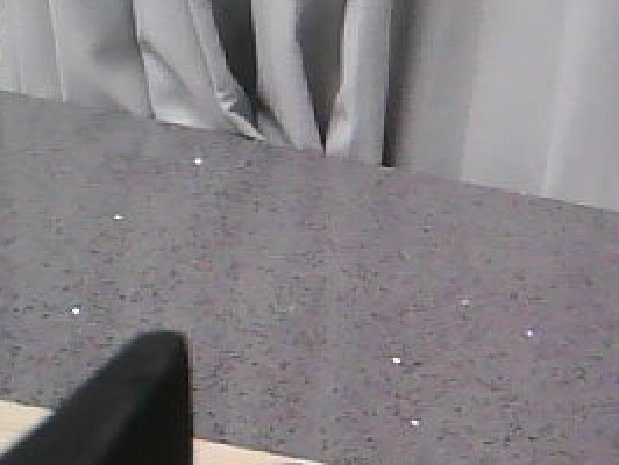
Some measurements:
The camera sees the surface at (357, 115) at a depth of 75.9 cm.
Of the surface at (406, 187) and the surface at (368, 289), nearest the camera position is the surface at (368, 289).
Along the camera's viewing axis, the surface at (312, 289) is 63.5 cm out.
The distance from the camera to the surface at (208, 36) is 75.5 cm.
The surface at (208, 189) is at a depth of 72.8 cm.
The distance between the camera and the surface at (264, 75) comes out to 77.0 cm.
